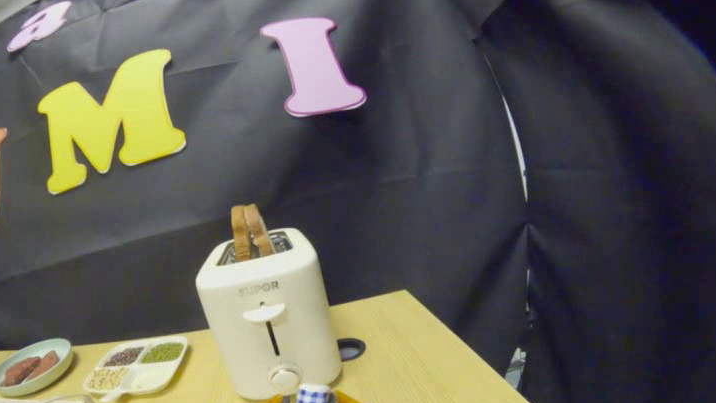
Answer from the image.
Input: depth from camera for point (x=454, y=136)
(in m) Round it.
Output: 0.67 meters
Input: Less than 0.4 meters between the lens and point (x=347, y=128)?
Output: nope
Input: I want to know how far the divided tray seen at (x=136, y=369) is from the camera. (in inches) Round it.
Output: 12 inches
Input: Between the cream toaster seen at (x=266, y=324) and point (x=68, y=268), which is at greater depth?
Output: point (x=68, y=268)
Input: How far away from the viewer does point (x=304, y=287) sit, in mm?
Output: 278 millimeters
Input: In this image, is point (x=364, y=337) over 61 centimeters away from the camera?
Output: nope
